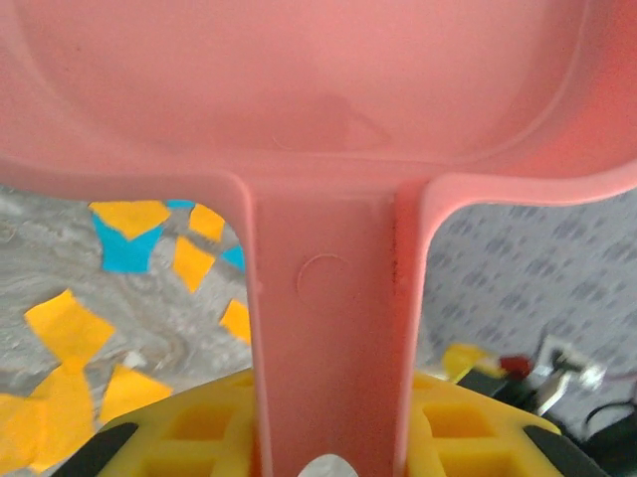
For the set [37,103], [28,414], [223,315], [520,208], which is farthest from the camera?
[520,208]

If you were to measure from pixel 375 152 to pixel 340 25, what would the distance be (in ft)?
0.096

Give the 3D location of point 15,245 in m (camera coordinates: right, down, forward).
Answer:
(-0.262, 0.006, 0.328)

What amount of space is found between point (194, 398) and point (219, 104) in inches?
2.43

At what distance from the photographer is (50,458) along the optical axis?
1.017 ft

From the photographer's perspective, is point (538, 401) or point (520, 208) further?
point (520, 208)

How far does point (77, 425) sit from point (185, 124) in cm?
35.2

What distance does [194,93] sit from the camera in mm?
87

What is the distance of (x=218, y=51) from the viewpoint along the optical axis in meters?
0.086

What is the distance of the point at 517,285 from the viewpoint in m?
0.758

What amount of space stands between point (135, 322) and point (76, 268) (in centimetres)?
7.5

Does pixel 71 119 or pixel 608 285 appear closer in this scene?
pixel 71 119

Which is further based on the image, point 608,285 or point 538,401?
point 608,285

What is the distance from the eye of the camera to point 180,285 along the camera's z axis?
16.98 inches

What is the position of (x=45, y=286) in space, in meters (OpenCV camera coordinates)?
(-0.242, 0.042, 0.337)

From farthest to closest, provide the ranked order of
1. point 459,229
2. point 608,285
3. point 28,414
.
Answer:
point 459,229
point 608,285
point 28,414

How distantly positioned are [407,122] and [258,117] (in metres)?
0.035

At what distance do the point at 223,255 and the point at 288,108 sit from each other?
414 mm

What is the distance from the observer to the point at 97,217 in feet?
1.256

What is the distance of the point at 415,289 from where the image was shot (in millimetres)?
54

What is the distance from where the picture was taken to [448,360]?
1.440ft

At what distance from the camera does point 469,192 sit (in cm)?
5.2

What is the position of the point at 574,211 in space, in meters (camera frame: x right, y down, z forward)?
(0.450, -0.050, 0.692)
